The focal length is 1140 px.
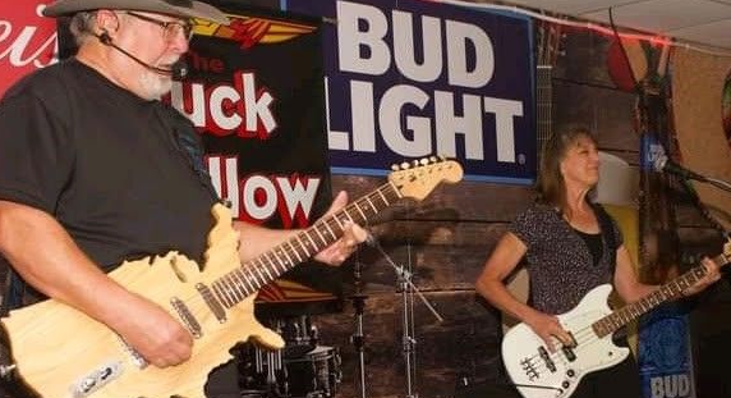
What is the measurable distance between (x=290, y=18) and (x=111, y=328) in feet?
8.49

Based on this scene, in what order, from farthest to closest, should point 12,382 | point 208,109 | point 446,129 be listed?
point 446,129, point 208,109, point 12,382

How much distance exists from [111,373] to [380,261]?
278 centimetres

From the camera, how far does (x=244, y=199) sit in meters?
4.56

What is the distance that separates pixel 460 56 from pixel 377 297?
1320 millimetres

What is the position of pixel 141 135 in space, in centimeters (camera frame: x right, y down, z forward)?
(-50, -14, 254)

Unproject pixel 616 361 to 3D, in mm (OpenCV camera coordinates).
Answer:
(1033, 667, 4687)

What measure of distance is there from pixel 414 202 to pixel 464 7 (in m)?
1.07

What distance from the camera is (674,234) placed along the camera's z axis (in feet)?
22.0

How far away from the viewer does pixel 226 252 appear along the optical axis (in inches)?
105

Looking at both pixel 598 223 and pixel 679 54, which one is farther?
pixel 679 54

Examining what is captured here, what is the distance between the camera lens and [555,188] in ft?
16.1

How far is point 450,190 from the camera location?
5.57 meters

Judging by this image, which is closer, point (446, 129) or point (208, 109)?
point (208, 109)

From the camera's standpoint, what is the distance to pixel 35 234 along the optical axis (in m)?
2.28

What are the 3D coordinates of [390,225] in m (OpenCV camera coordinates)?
(0.12, 0.12, 5.26)

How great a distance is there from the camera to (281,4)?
16.0 feet

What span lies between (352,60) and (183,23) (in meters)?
2.42

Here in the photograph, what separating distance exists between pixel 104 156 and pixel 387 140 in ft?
9.51

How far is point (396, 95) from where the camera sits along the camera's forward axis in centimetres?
532

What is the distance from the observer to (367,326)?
511cm

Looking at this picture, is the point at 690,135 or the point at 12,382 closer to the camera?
the point at 12,382

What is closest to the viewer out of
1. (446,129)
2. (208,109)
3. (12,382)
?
(12,382)
